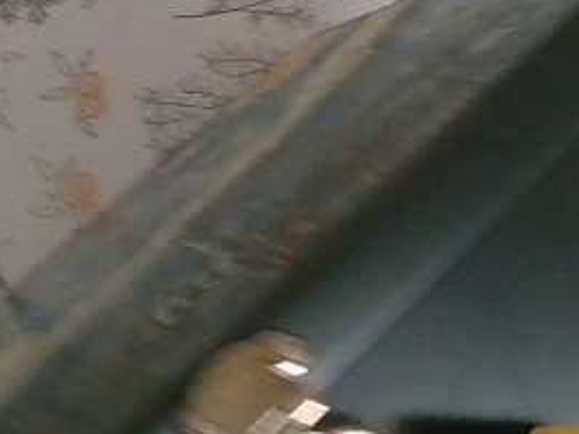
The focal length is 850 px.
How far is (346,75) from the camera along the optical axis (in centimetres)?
21.8

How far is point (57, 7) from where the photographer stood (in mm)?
286

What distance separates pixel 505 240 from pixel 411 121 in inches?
1.05

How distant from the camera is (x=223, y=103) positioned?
12.17 inches

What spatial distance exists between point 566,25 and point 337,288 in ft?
0.194

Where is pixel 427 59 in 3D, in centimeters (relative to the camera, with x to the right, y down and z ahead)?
(2.8, -3.3, 17.9)

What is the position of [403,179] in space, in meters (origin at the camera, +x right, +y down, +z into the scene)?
(0.017, -0.006, 0.136)

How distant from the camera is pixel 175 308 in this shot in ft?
0.491

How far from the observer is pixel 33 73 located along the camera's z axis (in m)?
0.283

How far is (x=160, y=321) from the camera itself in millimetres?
149

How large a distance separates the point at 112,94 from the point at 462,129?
181 mm

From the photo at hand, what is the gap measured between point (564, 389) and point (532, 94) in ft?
0.159

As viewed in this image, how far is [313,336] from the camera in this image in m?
0.130

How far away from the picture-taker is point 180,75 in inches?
11.90

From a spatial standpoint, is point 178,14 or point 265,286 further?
point 178,14

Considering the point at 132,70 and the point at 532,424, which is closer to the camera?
the point at 532,424

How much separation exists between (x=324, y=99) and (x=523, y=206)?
7.9cm

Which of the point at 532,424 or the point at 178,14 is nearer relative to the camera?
the point at 532,424

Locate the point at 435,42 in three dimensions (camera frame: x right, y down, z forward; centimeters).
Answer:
(3.1, -3.8, 18.6)

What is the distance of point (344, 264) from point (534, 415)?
1.65 inches

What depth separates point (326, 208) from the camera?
5.66 inches
